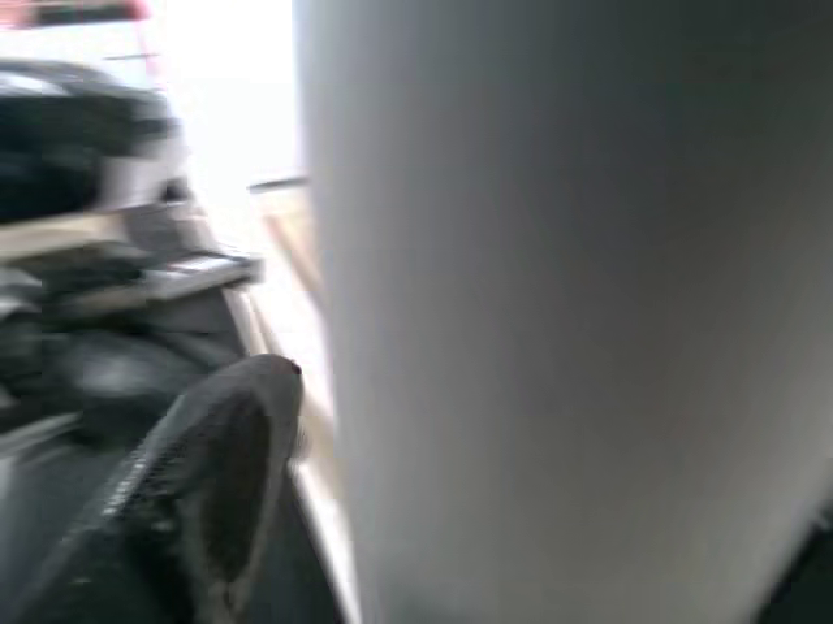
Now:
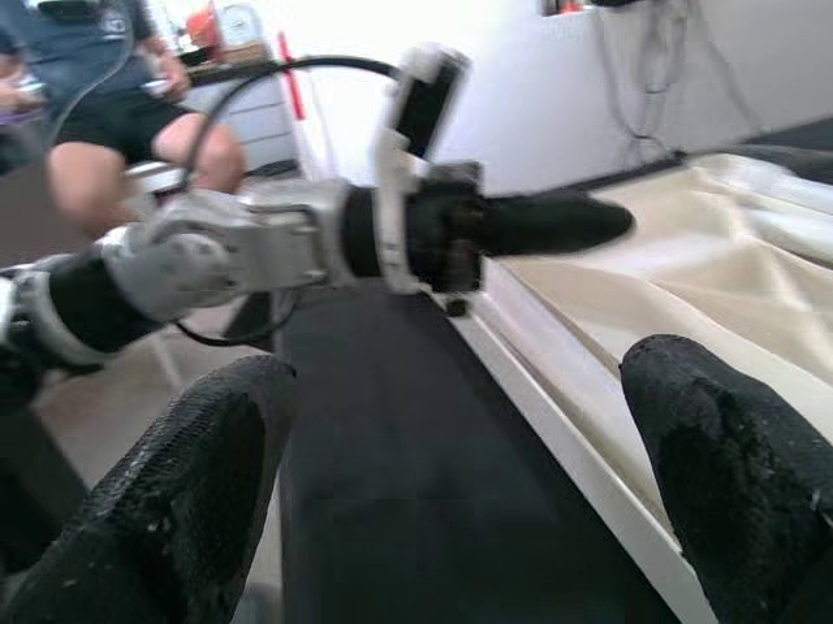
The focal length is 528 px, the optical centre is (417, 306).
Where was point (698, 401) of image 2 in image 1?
on the gripper
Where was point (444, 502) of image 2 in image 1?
hidden
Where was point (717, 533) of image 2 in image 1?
on the gripper
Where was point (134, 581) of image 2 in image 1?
on the gripper
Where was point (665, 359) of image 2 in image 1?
on the gripper
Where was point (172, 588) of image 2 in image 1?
on the gripper
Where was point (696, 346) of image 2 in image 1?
on the gripper
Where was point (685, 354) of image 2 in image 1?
on the gripper
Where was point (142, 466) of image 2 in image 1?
on the gripper
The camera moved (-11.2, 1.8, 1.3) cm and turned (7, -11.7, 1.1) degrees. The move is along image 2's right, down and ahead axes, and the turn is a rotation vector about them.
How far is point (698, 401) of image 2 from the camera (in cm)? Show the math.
In image 1: it moves with the camera, so can't triangulate
Depth by eye ~ 7.5 cm
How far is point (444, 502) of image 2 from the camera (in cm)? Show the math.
In image 1: hidden, so can't triangulate
Depth by eye ~ 30.1 cm
